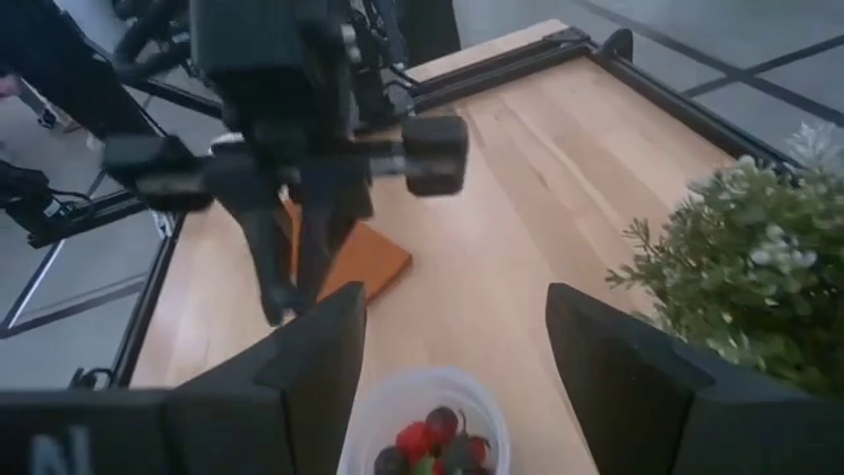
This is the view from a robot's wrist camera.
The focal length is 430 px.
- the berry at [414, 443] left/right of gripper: Left
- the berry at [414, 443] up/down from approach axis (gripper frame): Down: 7.3 inches
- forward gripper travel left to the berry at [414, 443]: 5.2 inches
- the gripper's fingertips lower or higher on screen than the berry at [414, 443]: Higher
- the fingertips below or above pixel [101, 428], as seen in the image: Above
